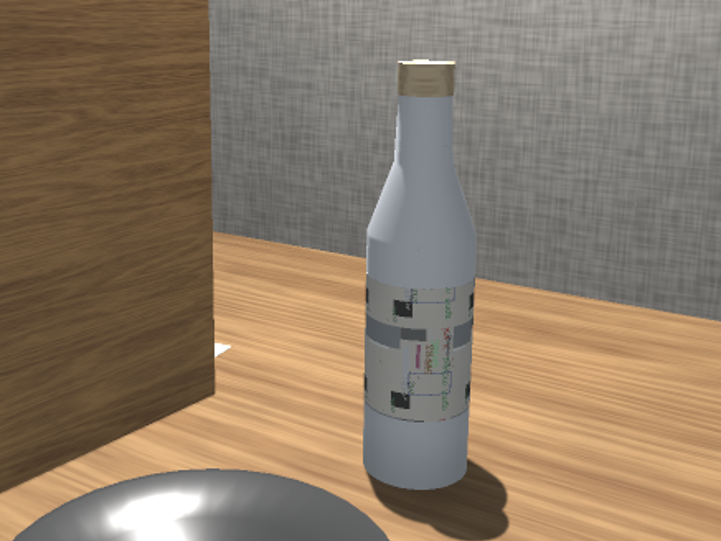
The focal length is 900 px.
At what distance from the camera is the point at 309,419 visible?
590 millimetres

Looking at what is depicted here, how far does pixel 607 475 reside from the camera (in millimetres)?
536

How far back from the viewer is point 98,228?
0.510 m

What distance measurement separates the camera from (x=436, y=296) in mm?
482

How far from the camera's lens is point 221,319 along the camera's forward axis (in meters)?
0.764

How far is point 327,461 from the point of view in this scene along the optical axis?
0.540m

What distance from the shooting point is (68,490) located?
0.498m

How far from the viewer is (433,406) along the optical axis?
19.68 inches
